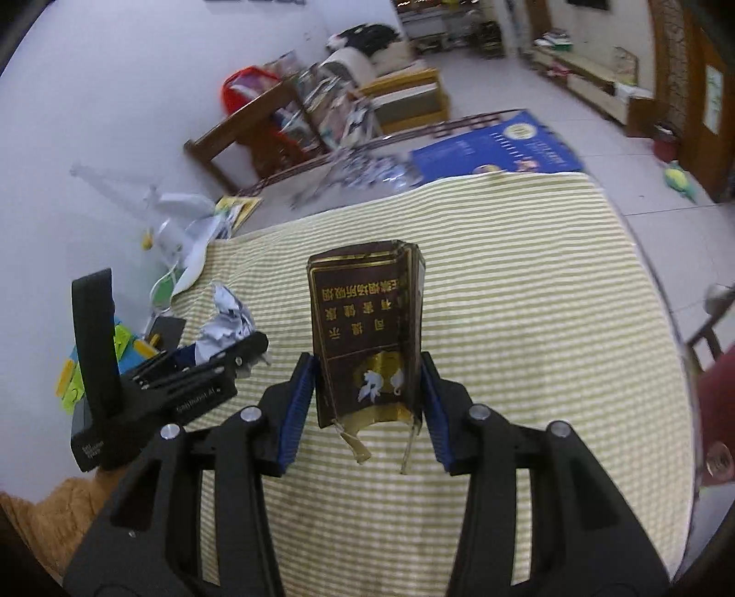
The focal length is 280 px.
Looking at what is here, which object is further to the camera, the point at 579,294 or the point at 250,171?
the point at 250,171

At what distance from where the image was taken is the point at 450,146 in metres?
0.433

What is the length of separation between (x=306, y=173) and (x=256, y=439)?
612mm

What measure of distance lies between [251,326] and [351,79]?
191.5 cm

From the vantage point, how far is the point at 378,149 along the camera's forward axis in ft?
1.758

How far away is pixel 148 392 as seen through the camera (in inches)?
4.88

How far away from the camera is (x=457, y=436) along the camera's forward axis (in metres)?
0.070

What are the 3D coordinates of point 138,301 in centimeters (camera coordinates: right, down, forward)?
(-51.1, 3.1, 48.6)

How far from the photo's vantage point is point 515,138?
38.9cm

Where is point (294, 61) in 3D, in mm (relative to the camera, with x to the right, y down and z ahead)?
(-399, -1267, 1174)

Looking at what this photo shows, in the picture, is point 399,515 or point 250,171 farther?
point 250,171

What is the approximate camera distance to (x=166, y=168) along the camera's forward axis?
1.902 feet

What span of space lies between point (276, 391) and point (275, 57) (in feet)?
5.941

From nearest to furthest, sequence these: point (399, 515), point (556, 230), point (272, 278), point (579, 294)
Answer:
point (399, 515), point (579, 294), point (556, 230), point (272, 278)

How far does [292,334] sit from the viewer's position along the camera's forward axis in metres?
0.332

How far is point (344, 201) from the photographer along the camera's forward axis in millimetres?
463

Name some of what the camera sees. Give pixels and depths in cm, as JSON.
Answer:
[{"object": "paper ball", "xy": [228, 322], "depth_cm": 20.7}]

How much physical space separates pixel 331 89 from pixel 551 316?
1.536m
